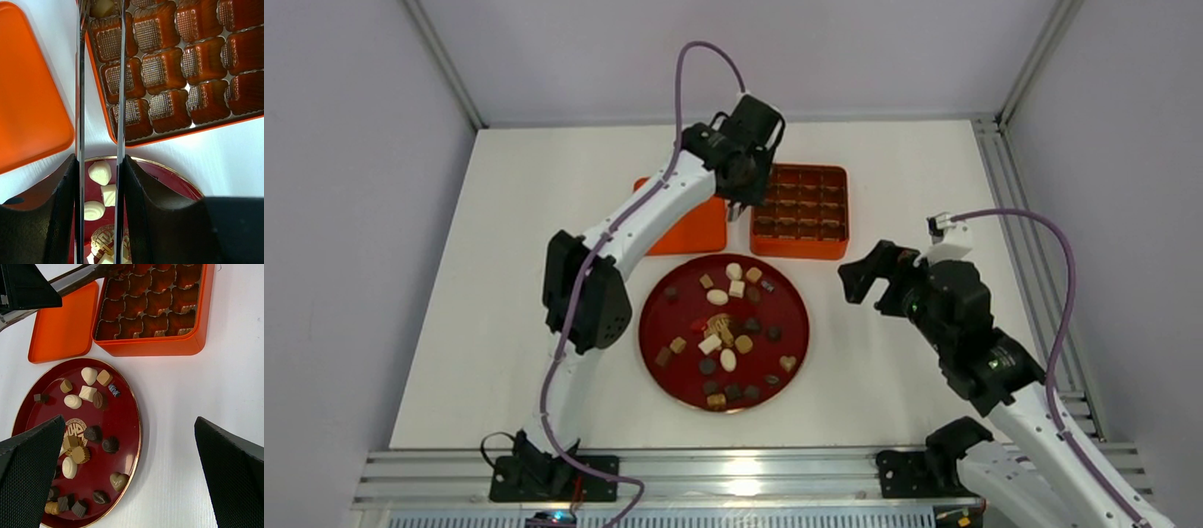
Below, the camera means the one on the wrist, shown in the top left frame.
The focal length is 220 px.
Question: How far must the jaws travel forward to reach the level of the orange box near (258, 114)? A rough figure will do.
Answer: 8 centimetres

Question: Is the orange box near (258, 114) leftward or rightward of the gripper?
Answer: Right

